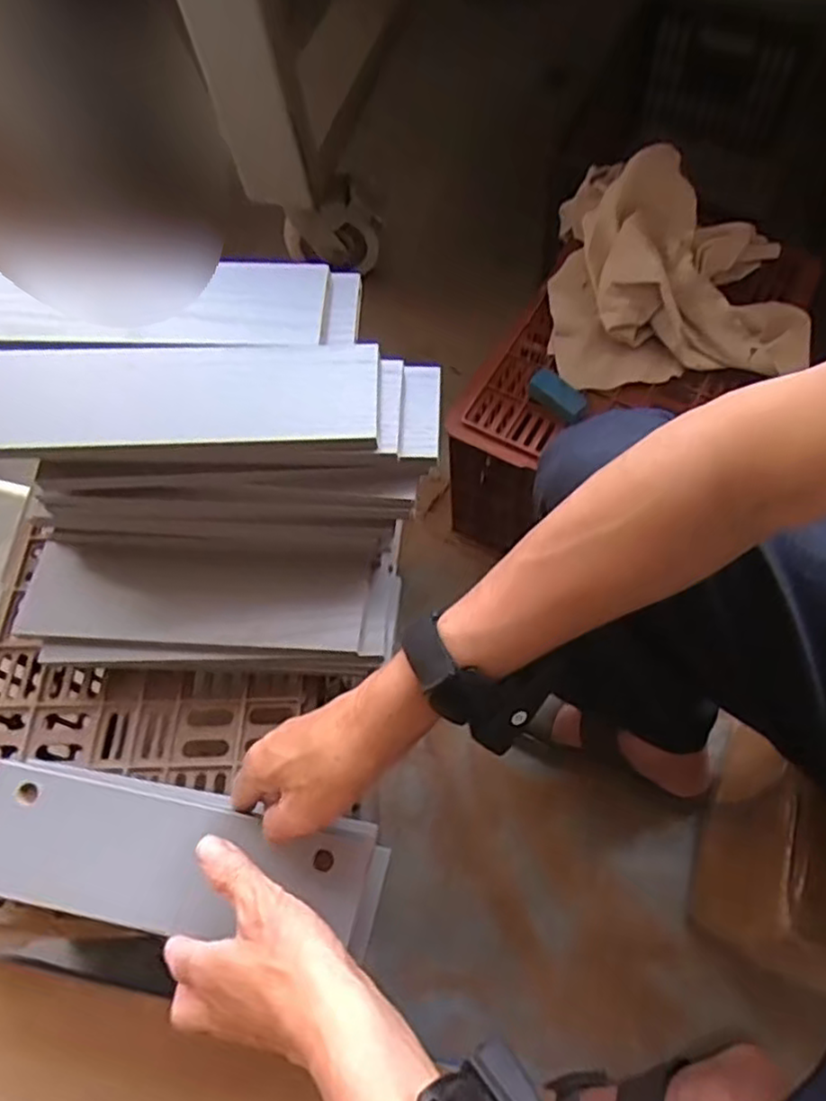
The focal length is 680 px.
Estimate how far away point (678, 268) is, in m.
0.723
